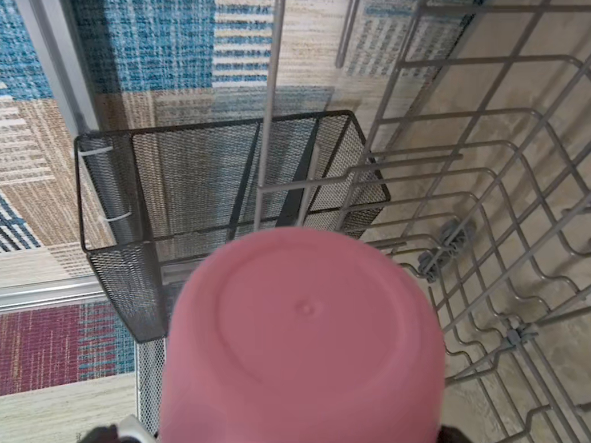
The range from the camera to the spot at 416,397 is 0.077 meters.
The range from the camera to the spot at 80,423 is 0.614 meters.
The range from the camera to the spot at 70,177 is 0.465 meters.
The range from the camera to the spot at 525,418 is 0.373 meters.
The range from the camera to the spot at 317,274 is 0.093 meters.
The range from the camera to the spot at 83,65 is 0.311 meters.
